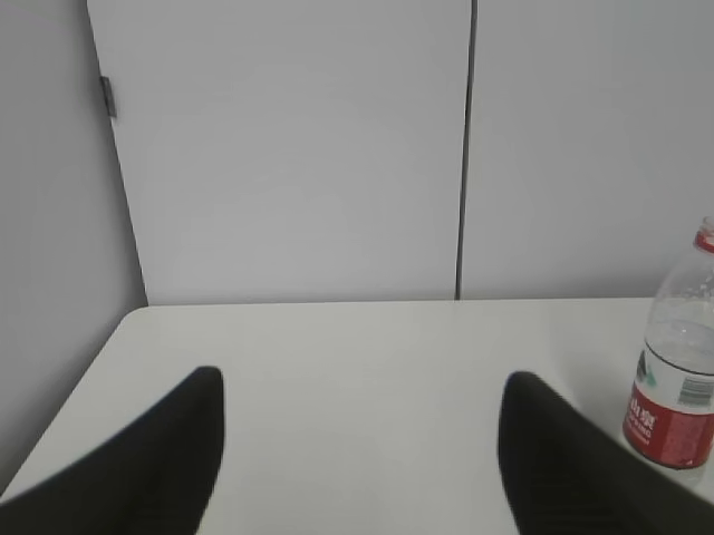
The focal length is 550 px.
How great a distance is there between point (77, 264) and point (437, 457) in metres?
0.406

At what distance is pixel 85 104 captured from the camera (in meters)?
0.568

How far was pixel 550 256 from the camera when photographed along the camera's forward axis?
27.01 inches

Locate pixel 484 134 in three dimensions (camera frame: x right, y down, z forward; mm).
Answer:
(143, -128, 615)

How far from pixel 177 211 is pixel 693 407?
21.26 inches

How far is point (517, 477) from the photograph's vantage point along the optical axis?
4.25 inches

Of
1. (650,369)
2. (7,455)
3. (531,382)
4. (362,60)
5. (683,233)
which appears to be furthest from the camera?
(683,233)

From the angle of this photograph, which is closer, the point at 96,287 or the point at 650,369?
the point at 650,369

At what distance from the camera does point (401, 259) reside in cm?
68.3

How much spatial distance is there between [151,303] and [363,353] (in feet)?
0.970

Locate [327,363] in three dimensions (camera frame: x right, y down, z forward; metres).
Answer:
(-0.031, 0.121, 0.577)

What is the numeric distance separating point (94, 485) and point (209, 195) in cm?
59.1

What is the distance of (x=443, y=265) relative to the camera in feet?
2.258

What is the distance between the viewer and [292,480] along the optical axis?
17.28 inches

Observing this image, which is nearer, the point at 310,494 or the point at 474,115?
the point at 310,494

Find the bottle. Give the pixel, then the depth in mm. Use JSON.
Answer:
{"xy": [677, 369], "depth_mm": 374}

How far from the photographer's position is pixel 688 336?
37.1 cm

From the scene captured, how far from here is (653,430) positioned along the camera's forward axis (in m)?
0.400
